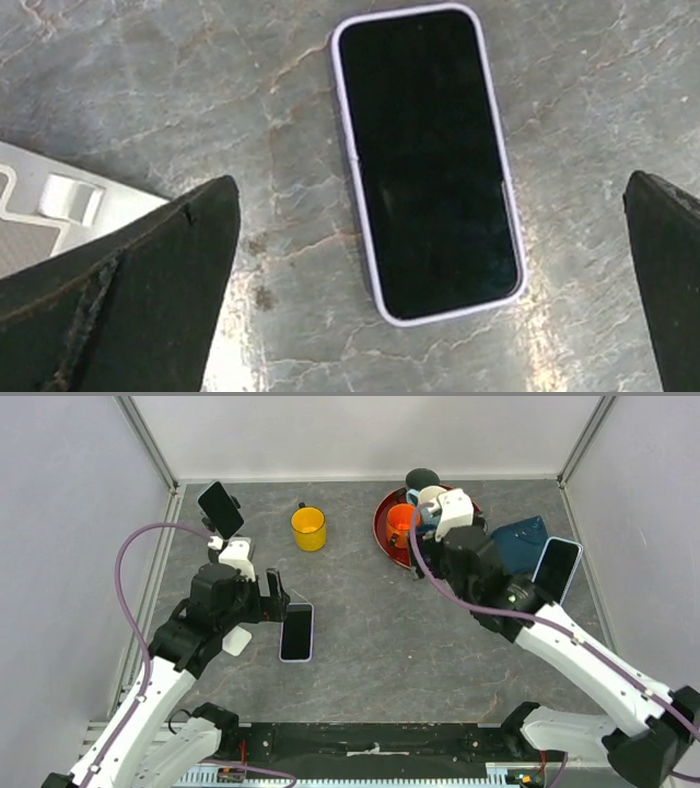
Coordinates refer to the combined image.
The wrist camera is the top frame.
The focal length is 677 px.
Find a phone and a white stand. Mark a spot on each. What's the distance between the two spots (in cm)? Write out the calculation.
Phone: at (426, 160), depth ≈ 32.7 cm
White stand: at (26, 205), depth ≈ 24.6 cm
Offset across the image ≈ 14.6 cm
Depth offset = 32.7 − 24.6 = 8.1 cm
Straight-line distance = √(offset across the image² + depth offset²) = √(14.6² + 8.1²) = 16.7 cm
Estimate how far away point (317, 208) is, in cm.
32.7
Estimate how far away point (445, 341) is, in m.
0.332
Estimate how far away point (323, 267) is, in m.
0.324
